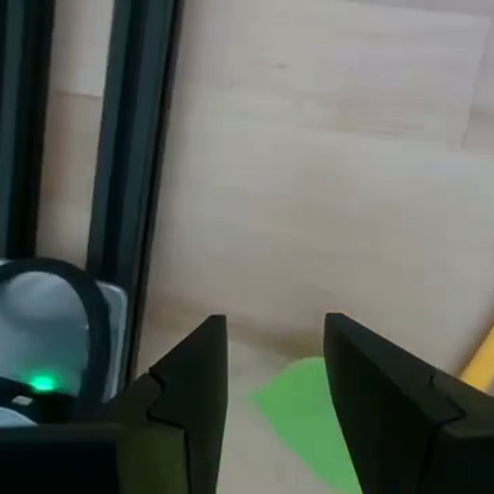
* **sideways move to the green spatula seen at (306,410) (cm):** 1.9 to the right
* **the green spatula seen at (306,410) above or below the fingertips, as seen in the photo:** below
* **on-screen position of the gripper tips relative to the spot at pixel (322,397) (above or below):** above
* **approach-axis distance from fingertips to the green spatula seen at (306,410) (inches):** 1.7
